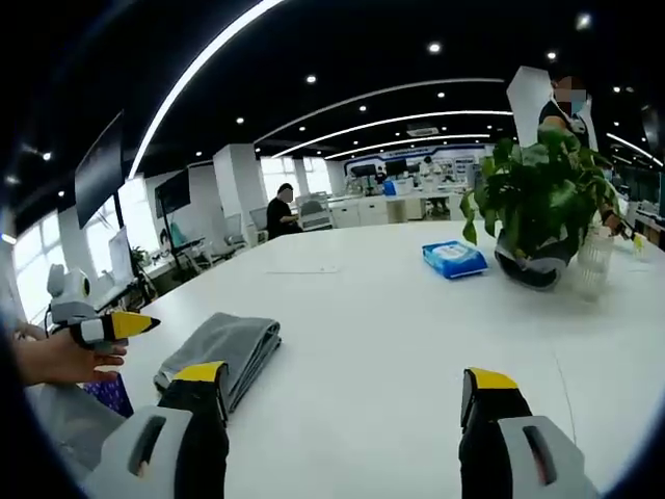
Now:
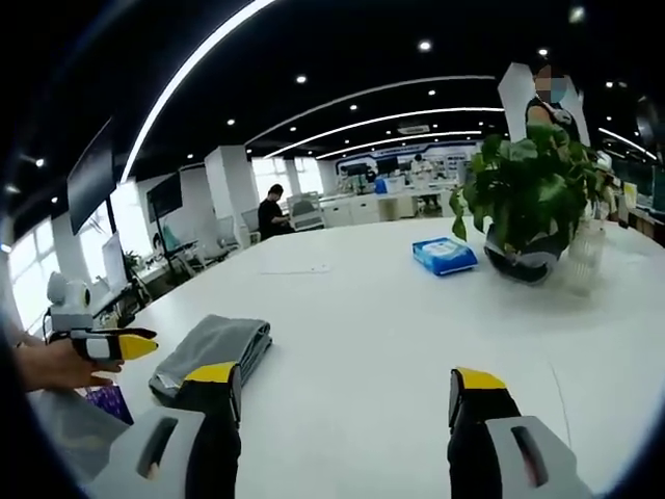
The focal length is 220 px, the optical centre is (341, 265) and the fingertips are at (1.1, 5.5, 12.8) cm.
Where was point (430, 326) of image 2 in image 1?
[441, 329]
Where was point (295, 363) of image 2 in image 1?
[303, 362]
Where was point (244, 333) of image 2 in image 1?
[253, 332]
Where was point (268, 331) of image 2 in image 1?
[278, 330]
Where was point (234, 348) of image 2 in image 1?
[243, 347]
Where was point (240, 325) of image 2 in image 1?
[249, 324]
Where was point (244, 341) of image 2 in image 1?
[253, 340]
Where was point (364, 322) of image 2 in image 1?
[374, 323]
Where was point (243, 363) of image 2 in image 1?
[252, 361]
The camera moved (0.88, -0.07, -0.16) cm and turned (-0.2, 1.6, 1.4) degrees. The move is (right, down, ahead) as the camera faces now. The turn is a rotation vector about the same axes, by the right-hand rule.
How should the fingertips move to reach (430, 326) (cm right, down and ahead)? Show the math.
Match in image 1: (441, 329)
Lens distortion: small
With the camera's turn undone = (441, 329) rotated by (0.2, -1.6, -1.4) degrees = (435, 325)
Parallax in x = 435 − 430 = 5 px, too small to triangulate
Depth by eye ≈ 29.5 cm
Right of the camera ≈ 13.0 cm
Down from the camera ≈ 9.0 cm
Offset = (right, down, depth) − fingertips = (13.0, 9.0, 29.5) − (1.1, 5.5, 12.8) = (11.9, 3.5, 16.7) cm
Between the fingers? no
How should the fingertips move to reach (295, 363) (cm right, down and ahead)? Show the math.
Match in image 1: (303, 362)
Lens distortion: small
With the camera's turn undone = (303, 362) rotated by (0.2, -1.6, -1.4) degrees = (299, 363)
Parallax in x = 299 − 295 = 4 px, too small to triangulate
Depth by eye ≈ 28.0 cm
Right of the camera ≈ -6.4 cm
Down from the camera ≈ 13.7 cm
Offset = (right, down, depth) − fingertips = (-6.4, 13.7, 28.0) − (1.1, 5.5, 12.8) = (-7.5, 8.2, 15.2) cm
Between the fingers? no
